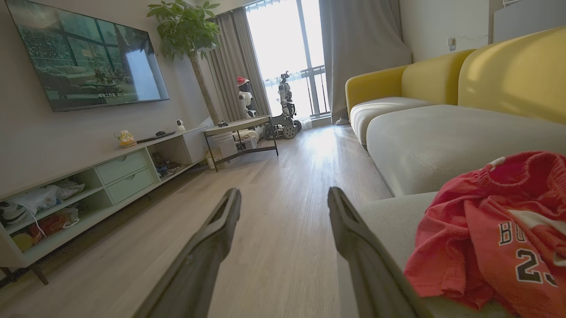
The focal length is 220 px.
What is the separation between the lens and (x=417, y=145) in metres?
0.816

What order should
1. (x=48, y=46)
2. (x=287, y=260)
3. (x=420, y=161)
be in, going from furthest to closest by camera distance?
(x=48, y=46) > (x=287, y=260) > (x=420, y=161)

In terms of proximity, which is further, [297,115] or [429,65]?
[297,115]

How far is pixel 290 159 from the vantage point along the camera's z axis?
89.73 inches

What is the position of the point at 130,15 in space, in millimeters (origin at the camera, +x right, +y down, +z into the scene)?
(-1591, -1503, 2237)

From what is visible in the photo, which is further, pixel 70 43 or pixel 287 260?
pixel 70 43

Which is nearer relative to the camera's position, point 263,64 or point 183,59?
point 183,59

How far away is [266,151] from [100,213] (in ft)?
5.914

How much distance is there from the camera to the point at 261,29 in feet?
11.829

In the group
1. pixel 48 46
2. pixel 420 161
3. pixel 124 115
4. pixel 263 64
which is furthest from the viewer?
pixel 263 64

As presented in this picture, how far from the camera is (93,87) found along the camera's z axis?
1723 millimetres

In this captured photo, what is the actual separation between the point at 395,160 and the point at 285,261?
2.029ft

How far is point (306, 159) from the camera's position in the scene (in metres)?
2.123

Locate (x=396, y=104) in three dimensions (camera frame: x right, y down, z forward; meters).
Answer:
(0.908, -0.425, 1.732)

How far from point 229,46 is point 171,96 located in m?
1.486

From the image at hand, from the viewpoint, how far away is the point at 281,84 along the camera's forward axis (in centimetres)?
337.5

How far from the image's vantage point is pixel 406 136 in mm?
952

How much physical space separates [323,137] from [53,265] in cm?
267.5

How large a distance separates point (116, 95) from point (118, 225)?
3.672 ft

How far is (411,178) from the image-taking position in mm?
744

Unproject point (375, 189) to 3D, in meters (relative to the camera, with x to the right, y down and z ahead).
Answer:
(0.537, 0.181, 1.268)

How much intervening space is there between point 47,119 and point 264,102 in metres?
2.713

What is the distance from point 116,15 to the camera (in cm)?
208.0
